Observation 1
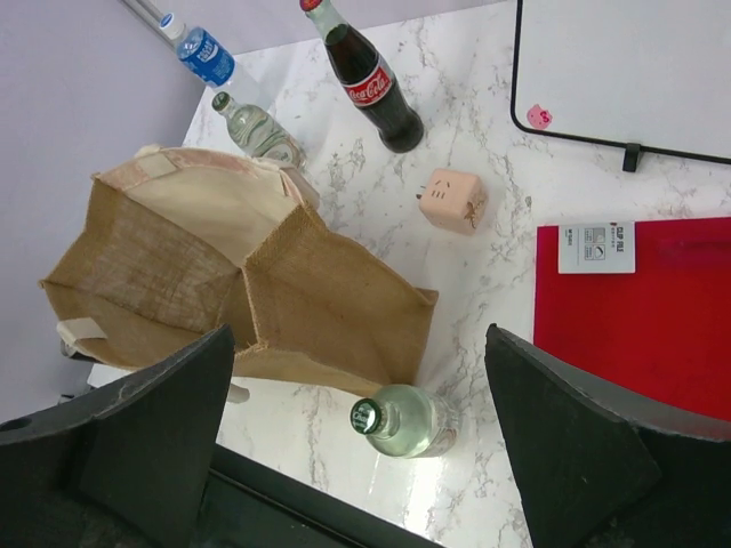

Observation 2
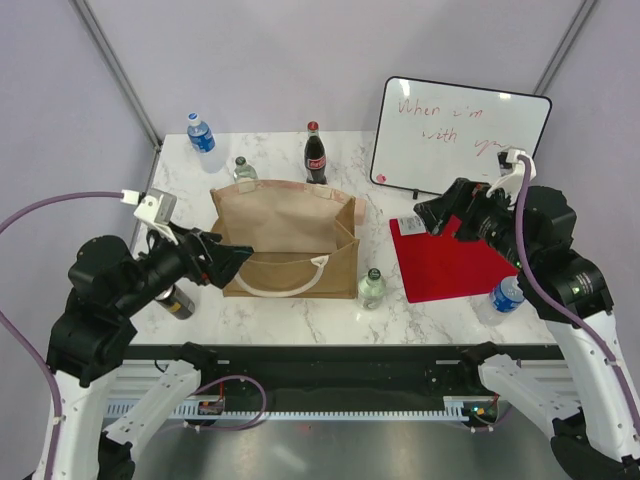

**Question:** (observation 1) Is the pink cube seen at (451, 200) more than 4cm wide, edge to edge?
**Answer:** Yes

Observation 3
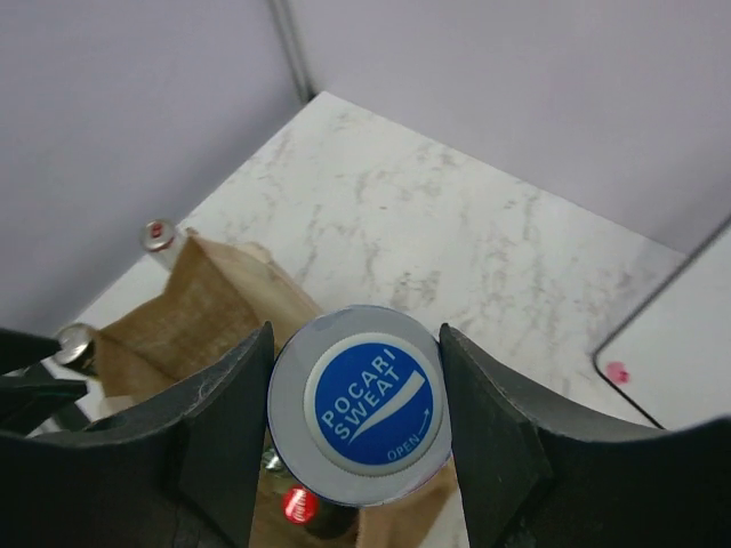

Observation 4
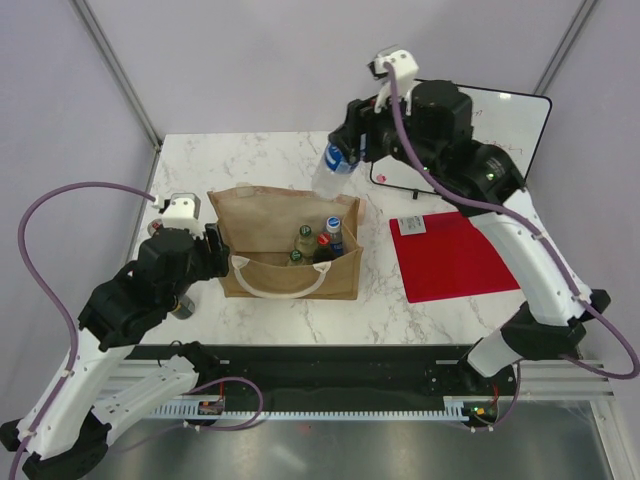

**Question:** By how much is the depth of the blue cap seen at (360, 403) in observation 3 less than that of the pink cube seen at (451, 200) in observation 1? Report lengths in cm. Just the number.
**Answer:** 37.4

